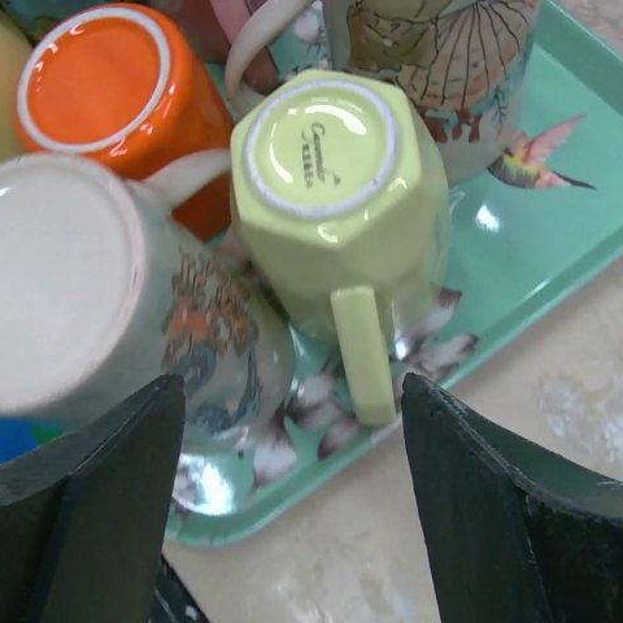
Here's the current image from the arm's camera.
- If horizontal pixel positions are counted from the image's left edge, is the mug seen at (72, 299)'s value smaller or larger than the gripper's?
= smaller
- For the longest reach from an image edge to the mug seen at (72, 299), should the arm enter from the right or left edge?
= right
